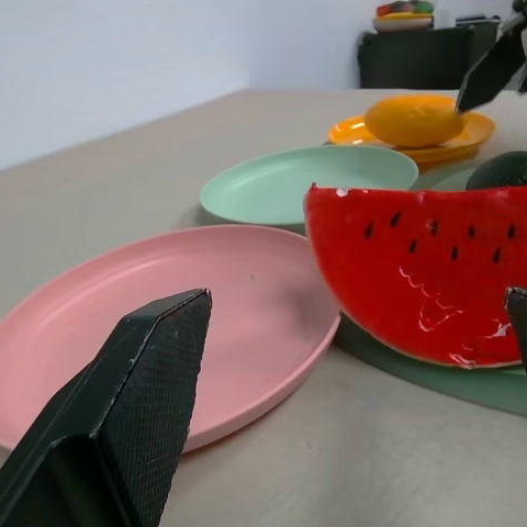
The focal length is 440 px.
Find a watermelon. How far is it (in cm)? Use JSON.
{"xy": [421, 266], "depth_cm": 20.0}
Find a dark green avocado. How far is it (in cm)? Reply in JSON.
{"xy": [513, 169], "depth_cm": 27.3}
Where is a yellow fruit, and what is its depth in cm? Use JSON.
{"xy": [411, 121], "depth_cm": 46.2}
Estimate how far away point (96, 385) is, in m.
0.063
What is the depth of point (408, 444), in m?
0.175
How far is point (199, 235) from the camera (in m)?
0.321
